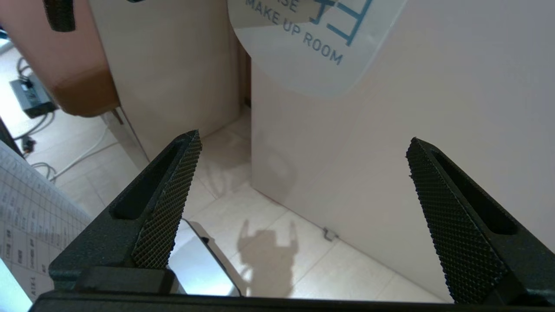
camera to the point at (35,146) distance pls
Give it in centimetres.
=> ~108.5 centimetres
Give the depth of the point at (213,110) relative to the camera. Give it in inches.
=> ~42.7 inches
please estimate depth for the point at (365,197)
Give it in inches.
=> ~26.3 inches
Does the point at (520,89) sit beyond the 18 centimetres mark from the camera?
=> Yep
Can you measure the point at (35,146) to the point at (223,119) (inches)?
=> ~29.0 inches
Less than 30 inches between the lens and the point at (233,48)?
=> Nope
